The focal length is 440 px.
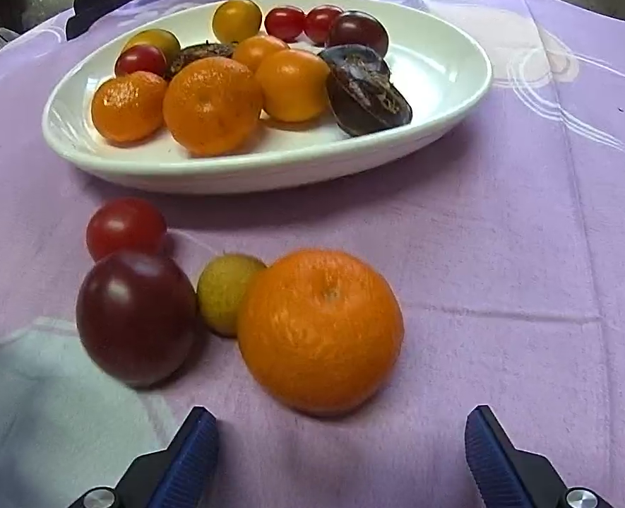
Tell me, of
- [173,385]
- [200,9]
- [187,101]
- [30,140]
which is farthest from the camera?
[200,9]

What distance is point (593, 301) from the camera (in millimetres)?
141

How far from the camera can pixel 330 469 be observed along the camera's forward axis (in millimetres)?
111

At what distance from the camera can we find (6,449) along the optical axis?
0.374ft

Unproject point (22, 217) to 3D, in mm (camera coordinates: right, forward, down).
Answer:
(-155, 194, -24)

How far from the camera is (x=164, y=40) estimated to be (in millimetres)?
244

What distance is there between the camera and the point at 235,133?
0.18 m

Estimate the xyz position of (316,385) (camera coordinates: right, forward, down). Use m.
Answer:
(0.001, 0.104, 0.032)

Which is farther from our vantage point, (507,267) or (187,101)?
(187,101)

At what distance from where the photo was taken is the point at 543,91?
24.3cm

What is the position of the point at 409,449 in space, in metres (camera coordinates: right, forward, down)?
(0.027, 0.113, 0.055)

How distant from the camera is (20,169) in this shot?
226 mm

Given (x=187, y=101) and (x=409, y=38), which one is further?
(x=409, y=38)

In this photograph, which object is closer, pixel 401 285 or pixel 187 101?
pixel 401 285

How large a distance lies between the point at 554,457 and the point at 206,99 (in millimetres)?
185

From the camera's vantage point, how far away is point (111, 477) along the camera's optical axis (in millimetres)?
109

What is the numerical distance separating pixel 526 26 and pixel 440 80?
6.55 inches

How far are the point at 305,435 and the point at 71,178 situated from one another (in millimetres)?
186

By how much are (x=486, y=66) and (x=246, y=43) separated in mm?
130

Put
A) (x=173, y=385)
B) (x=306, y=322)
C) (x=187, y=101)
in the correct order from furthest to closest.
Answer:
(x=187, y=101), (x=173, y=385), (x=306, y=322)

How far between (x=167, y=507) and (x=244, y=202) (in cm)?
13.1

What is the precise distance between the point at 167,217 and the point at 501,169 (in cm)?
15.5

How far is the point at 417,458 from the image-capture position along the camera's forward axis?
0.11 metres
